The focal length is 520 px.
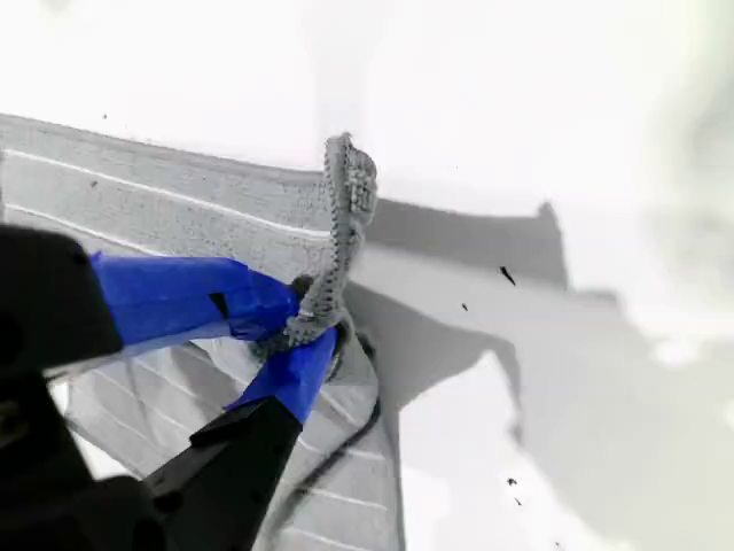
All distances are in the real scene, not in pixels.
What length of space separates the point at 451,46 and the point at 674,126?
0.07 metres

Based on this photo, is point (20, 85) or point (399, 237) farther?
point (20, 85)

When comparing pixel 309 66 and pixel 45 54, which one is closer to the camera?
pixel 309 66

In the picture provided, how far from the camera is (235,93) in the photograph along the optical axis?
0.735 feet

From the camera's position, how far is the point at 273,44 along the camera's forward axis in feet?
0.69

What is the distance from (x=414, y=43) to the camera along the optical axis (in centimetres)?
18.2

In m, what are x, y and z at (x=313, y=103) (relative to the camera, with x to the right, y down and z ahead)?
(-0.023, -0.068, 0.206)

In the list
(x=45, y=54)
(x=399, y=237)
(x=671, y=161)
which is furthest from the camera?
(x=45, y=54)

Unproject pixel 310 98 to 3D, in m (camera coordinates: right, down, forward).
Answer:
(-0.024, -0.070, 0.207)

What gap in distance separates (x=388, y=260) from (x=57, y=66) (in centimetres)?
22.0

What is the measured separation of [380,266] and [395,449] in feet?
0.26

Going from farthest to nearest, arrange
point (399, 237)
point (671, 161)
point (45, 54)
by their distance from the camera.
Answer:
point (45, 54), point (399, 237), point (671, 161)

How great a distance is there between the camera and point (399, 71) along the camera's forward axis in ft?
0.61

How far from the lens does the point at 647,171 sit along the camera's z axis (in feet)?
0.51

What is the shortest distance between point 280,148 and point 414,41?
0.07m

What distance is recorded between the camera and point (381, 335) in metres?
0.22

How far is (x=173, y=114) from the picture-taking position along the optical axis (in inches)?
9.62

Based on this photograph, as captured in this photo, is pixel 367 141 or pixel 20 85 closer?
pixel 367 141

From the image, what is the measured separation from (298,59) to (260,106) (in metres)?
0.03

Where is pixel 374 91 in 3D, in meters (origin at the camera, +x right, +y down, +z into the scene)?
(0.001, -0.068, 0.193)

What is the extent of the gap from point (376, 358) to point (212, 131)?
12.5 cm

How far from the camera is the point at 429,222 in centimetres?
19.4

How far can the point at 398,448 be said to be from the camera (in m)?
0.22
